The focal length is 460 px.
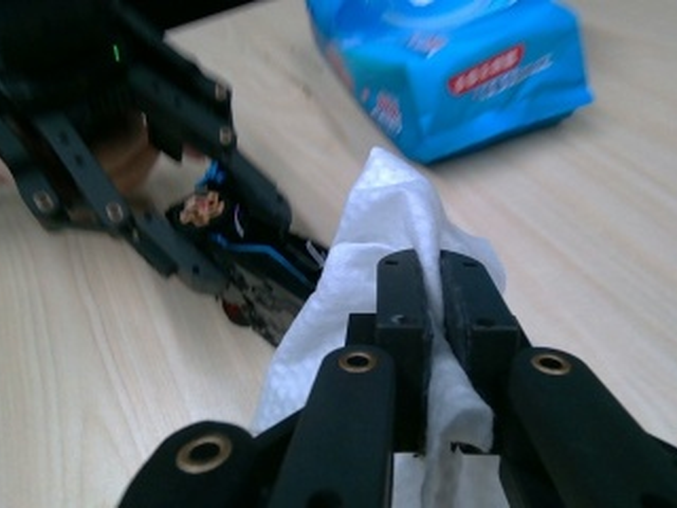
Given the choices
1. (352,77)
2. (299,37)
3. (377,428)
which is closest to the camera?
(377,428)

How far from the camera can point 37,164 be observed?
0.579ft

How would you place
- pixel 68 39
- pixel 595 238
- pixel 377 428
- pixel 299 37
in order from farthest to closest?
pixel 299 37 → pixel 595 238 → pixel 68 39 → pixel 377 428

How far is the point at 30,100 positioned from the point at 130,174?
74mm

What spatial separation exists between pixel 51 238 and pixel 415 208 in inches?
9.91

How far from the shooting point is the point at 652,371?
0.570ft

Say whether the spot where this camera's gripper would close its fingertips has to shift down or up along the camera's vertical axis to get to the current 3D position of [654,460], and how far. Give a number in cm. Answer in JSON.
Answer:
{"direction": "down", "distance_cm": 1.6}

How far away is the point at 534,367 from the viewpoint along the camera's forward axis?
0.065 metres

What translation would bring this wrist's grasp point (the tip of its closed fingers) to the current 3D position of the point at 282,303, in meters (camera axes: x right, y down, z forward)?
(-0.041, 0.013, 0.077)

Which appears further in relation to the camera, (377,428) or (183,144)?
(183,144)

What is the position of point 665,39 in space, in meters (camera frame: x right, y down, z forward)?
(0.253, -0.167, 0.332)

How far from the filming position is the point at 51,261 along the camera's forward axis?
0.272 m

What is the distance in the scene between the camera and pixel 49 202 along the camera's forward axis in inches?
6.85

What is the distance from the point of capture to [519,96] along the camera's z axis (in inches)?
9.95

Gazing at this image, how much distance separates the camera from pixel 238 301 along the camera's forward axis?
20.6 centimetres

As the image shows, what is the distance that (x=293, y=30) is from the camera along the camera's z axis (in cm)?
42.8

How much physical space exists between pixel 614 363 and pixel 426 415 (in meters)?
0.144

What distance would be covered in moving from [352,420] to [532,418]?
0.024 meters

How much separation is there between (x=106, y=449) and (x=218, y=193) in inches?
4.43

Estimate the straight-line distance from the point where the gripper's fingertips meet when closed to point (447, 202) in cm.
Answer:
15.4

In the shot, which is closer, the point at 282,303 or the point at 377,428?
the point at 377,428

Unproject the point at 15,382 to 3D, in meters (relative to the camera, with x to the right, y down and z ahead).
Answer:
(-0.146, 0.058, 0.222)

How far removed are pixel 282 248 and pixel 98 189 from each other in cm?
7.1

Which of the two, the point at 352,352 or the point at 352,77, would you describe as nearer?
the point at 352,352

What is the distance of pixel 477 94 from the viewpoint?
9.73 inches

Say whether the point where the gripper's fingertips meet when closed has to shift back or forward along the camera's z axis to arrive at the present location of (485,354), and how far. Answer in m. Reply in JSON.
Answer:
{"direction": "back", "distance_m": 0.039}

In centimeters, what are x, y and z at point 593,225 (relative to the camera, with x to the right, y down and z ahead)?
(13.2, -1.5, 22.7)
